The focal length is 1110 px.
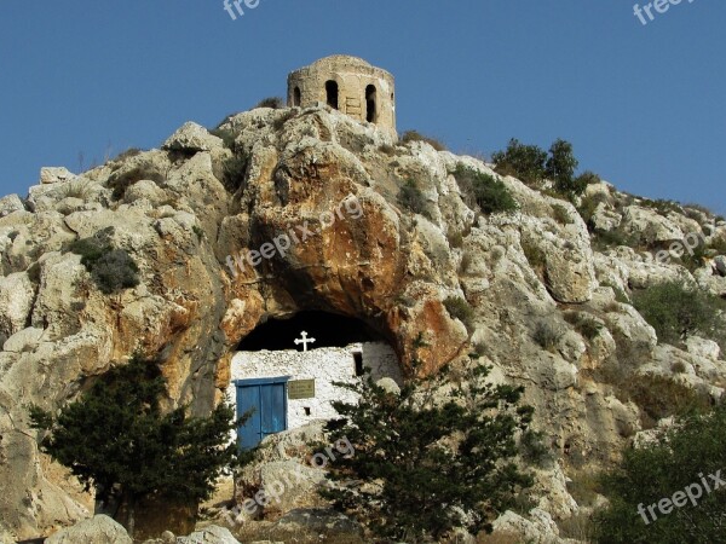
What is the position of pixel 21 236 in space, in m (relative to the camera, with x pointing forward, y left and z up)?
(31.16, 9.70, 1.01)

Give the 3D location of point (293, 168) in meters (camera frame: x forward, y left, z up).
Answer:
(30.82, 1.94, 2.88)

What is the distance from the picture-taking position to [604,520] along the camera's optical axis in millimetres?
19151

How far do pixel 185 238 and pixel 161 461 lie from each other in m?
9.79

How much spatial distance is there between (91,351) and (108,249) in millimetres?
3129

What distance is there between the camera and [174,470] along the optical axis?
70.9 ft

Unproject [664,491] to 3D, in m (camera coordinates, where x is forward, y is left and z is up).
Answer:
(18.51, -4.98, -3.63)

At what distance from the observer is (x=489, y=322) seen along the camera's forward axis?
31906 mm

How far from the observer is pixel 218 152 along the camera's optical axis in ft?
114

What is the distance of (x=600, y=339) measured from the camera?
108 feet

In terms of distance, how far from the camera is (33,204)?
3714 cm

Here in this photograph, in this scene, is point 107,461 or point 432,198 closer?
point 107,461

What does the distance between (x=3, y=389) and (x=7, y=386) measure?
0.15m

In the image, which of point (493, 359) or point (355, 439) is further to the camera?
point (493, 359)

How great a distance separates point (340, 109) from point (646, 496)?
21.3 meters

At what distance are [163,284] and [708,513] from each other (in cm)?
1637

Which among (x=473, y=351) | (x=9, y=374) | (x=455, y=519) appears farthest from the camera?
(x=473, y=351)

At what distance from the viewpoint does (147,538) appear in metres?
22.2

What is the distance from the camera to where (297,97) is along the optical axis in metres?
38.0

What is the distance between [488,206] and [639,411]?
862 cm

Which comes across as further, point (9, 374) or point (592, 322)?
point (592, 322)

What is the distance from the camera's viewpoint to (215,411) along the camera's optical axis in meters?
22.7

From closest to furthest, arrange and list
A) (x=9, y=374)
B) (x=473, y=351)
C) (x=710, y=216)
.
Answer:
1. (x=9, y=374)
2. (x=473, y=351)
3. (x=710, y=216)
